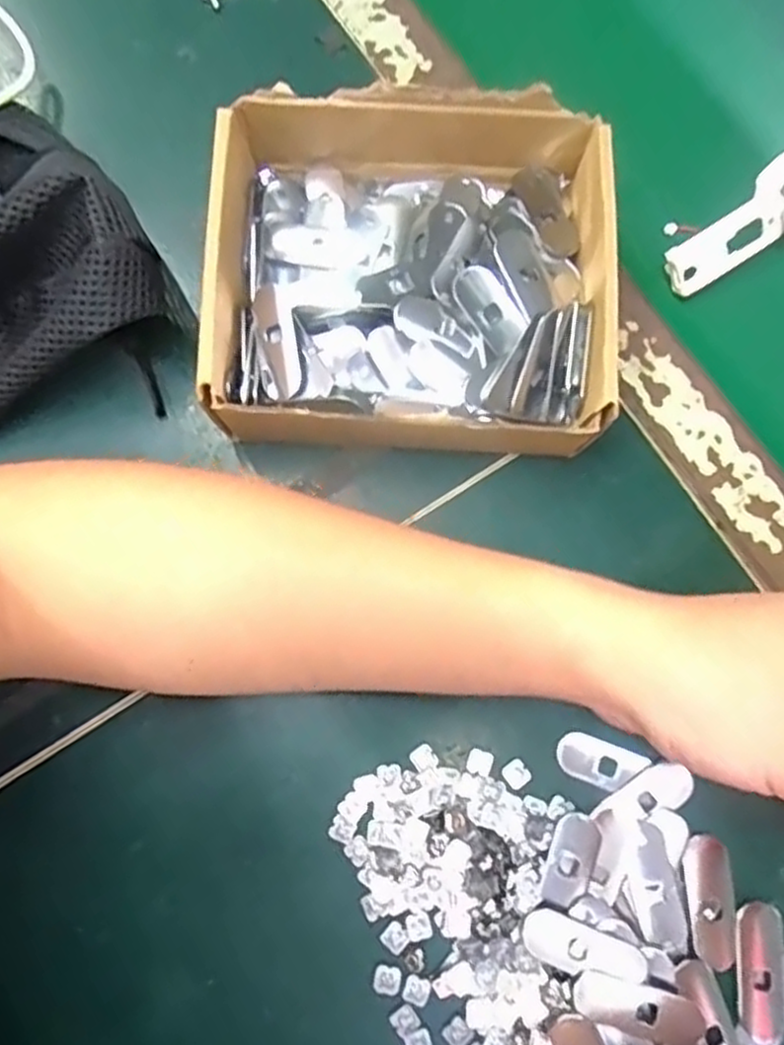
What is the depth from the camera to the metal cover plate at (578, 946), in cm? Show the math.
Edges: (523, 924), (647, 980)
Actual size parallel to the image plane ≈ 5.5 cm
Size in pixels = sqrt((647 - 523)^2 + (980 - 924)^2) = 136 px
Focal length ≈ 740 px
Distance = focal length * actual size / size in pixels = 740 * 5.5 / 136 = 29.9 cm
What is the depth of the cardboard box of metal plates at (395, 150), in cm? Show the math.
Edges: (200, 279), (619, 279)
Actual size parallel to the image plane ≈ 18.9 cm
Size in pixels = 619 - 200 = 419 px
Distance = focal length * actual size / size in pixels = 740 * 18.9 / 419 = 33.4 cm
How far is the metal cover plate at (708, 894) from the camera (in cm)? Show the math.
Edges: (702, 834), (720, 972)
Actual size parallel to the image plane ≈ 5.8 cm
Size in pixels = sqrt((720 - 702)^2 + (972 - 834)^2) = 139 px
Distance = focal length * actual size / size in pixels = 740 * 5.8 / 139 = 30.9 cm
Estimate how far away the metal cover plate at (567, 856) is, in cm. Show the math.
Edges: (583, 814), (558, 909)
Actual size parallel to the image plane ≈ 4.1 cm
Size in pixels = sqrt((583 - 558)^2 + (909 - 814)^2) = 98 px
Distance = focal length * actual size / size in pixels = 740 * 4.1 / 98 = 31.0 cm
